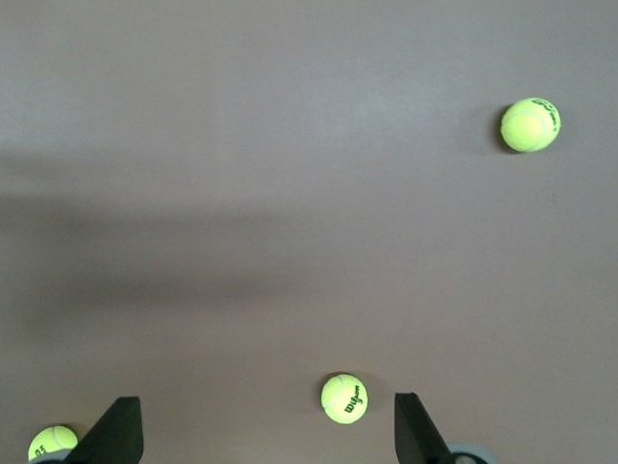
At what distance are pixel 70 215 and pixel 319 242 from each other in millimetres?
364

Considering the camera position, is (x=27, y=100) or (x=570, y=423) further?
(x=570, y=423)

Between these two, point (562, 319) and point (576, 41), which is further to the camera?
point (562, 319)

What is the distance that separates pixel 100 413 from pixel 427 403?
1.709 feet

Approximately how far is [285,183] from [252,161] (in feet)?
0.175

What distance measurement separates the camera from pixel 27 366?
0.657 metres

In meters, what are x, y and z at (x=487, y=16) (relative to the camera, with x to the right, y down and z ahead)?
(0.230, -0.278, 0.565)

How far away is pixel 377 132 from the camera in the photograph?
0.592 meters

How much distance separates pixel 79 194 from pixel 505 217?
1.993 ft

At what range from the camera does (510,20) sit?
1.856 ft

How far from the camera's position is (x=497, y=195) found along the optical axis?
60.7cm

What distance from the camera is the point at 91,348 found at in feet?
2.138

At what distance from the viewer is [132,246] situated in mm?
622

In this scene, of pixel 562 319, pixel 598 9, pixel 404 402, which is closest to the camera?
pixel 404 402

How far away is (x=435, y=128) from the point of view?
0.591 m

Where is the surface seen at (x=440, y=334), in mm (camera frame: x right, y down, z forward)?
(198, 154, 645)

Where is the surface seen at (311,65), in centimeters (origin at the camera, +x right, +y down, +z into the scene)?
(0.4, -22.1, 57.6)

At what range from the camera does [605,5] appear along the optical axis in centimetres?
56.2

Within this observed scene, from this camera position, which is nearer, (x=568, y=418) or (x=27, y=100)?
(x=27, y=100)

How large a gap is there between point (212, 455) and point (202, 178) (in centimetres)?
44.8

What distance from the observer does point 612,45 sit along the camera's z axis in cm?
57.1

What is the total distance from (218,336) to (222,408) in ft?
0.405

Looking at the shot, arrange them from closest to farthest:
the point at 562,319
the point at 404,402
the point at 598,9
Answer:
1. the point at 404,402
2. the point at 598,9
3. the point at 562,319
